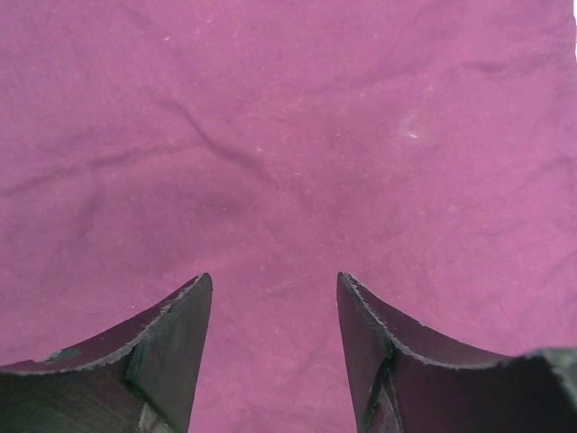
[request] What's the camera depth reading for the surface at column 388, row 418, in cm?
[reply] 7.5 cm
[request] Which of the surface at column 402, row 321 and the surface at column 503, row 44 is at the greater distance from the camera?
[reply] the surface at column 503, row 44
[request] Please tell me whether the surface at column 517, row 343 or the surface at column 425, row 81 is farther from the camera.
[reply] the surface at column 517, row 343
